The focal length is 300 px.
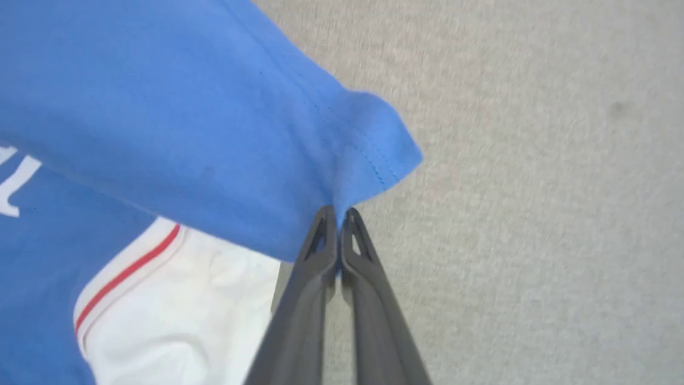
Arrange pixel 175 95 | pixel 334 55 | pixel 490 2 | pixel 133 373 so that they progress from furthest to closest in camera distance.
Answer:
pixel 490 2
pixel 334 55
pixel 175 95
pixel 133 373

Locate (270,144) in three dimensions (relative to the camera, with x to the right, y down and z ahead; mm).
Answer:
(-39, -26, 163)

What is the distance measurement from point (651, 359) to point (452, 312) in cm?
14.6

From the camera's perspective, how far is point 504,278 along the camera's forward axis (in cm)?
18.3

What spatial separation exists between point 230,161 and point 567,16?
25.1 cm

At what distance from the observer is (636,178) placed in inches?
8.00

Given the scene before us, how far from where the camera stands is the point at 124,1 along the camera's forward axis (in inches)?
6.37

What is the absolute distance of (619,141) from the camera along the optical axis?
0.669 feet

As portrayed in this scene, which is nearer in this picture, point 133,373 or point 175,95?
point 133,373

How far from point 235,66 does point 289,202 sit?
0.275 feet

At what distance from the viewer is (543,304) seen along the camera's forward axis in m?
0.186

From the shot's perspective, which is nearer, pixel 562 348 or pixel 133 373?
pixel 133 373

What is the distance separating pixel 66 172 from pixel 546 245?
0.917 feet

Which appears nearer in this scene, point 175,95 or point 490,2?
point 175,95

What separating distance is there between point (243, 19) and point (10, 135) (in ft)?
0.472

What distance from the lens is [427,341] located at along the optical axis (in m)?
0.177

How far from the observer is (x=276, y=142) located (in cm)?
16.3

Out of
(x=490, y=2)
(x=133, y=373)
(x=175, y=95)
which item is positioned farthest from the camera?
(x=490, y=2)

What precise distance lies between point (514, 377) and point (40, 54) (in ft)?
1.087

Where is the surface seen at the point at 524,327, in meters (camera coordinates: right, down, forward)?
(0.109, 0.080, 0.184)

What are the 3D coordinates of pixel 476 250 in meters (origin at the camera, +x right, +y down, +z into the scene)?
(0.078, 0.034, 0.181)

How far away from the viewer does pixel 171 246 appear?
0.155m

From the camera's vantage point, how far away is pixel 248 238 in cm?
15.6
